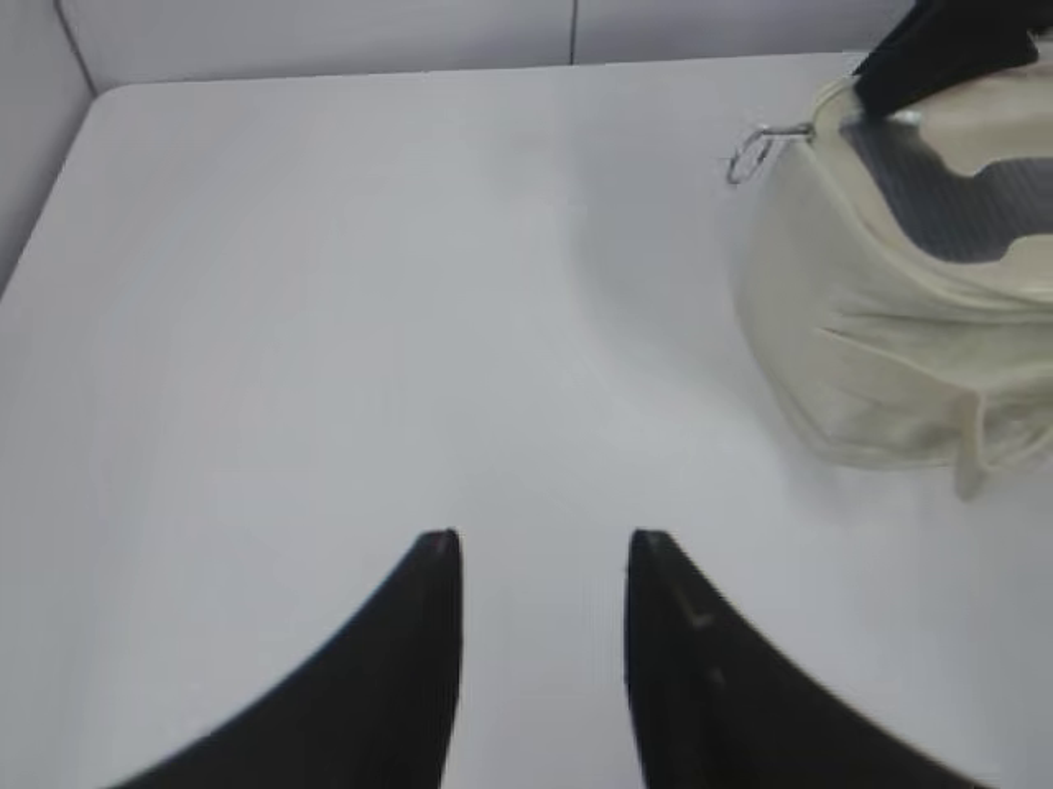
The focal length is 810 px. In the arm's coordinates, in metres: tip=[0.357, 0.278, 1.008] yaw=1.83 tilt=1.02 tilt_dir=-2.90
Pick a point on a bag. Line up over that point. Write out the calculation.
Bag: at (889, 329)
Going straight down, the gripper lands: below the image
Offset right in the image ≈ 0.157 m
Offset up in the image ≈ 0.187 m
Image right, in the arm's axes = (cos(yaw), sin(yaw)) = (cos(1.83), sin(1.83)) = (-0.256, 0.967)
Image up, in the arm's axes = (-sin(yaw), cos(yaw)) = (-0.967, -0.256)
Move = offset right × image right + offset up × image up = 0.157 × (-0.256, 0.967) + 0.187 × (-0.967, -0.256) = (-0.221, 0.104) m
Target = tip + move = (0.357, 0.278) + (-0.221, 0.104) = (0.136, 0.382) m
Distance to move = √((-0.221)² + 0.104²) = 0.244 m
Lined up to begin with (within 0.02 m)? 0.244 ≥ 0.02, so no
